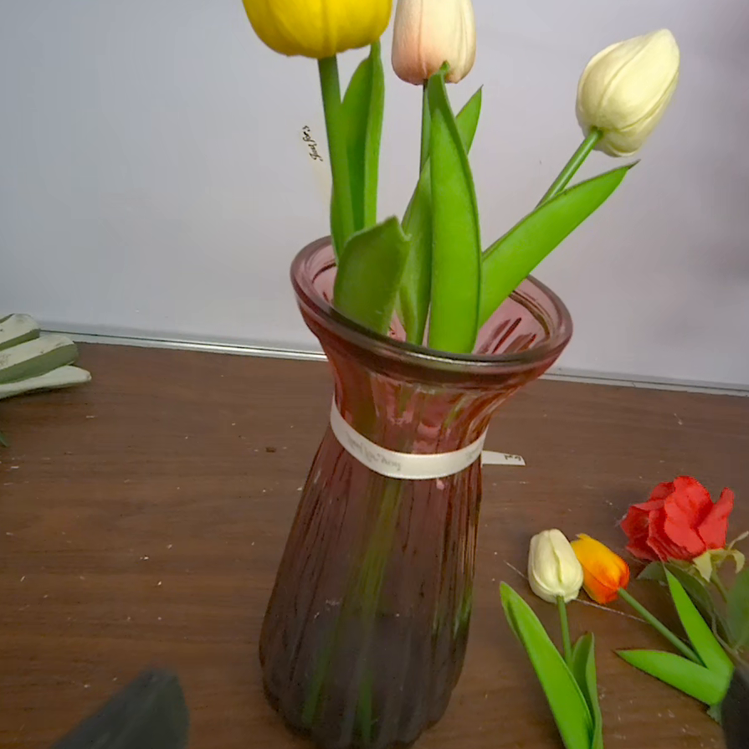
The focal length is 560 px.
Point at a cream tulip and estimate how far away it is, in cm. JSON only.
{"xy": [633, 74], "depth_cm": 20.9}
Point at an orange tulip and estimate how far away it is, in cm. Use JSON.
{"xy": [605, 568], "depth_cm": 37.8}
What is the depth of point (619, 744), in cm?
31.0
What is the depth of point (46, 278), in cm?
49.7
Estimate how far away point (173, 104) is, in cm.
44.8
